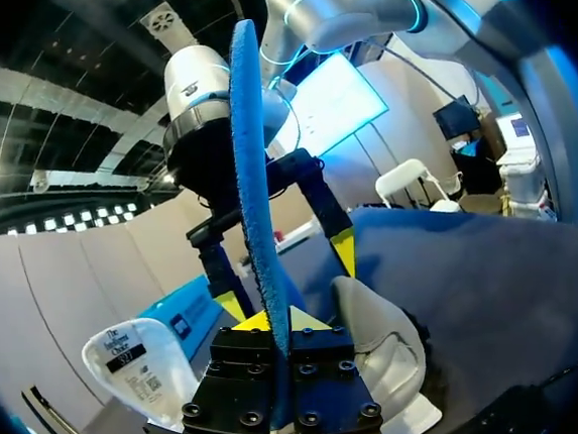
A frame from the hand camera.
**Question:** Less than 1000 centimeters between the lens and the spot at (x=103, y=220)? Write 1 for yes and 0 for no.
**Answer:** 1

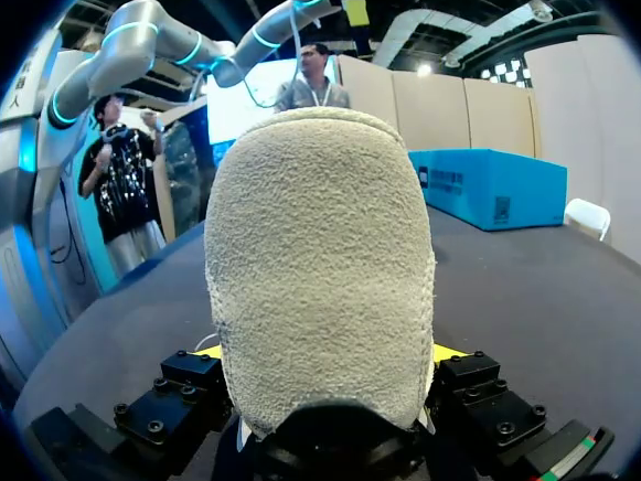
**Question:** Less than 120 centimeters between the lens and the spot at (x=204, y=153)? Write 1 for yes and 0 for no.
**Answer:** 0

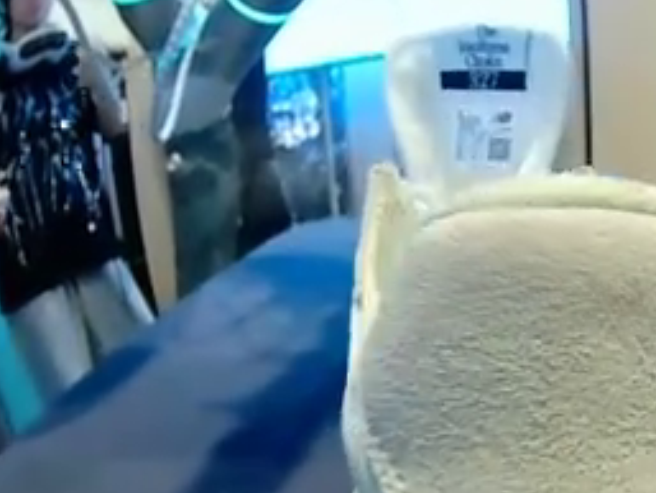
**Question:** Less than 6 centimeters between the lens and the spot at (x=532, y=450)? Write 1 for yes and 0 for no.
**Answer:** 1

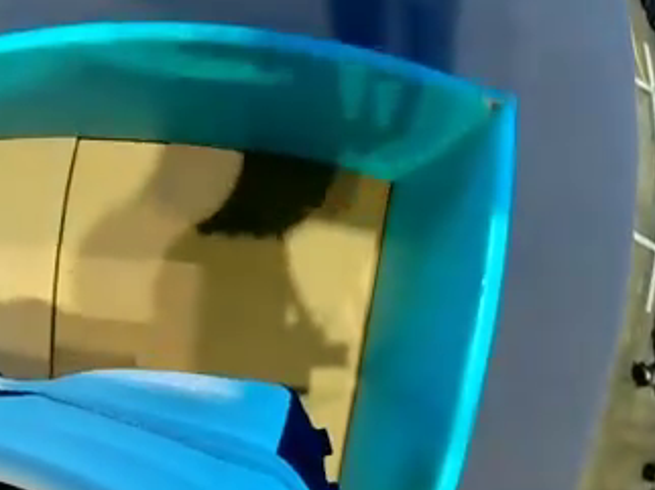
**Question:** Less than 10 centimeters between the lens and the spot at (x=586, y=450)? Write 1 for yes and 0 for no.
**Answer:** 0

